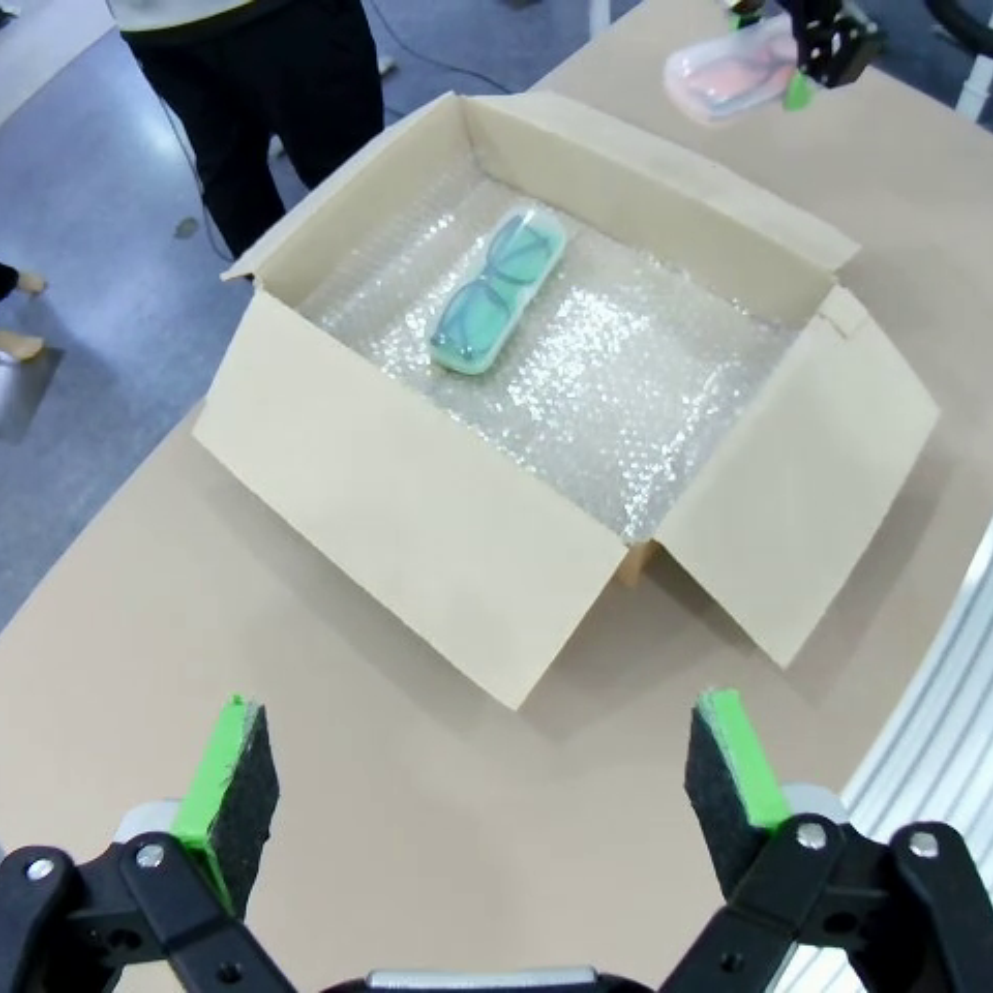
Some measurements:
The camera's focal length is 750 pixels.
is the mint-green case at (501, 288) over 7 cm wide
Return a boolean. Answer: False
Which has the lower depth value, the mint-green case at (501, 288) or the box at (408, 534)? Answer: The box
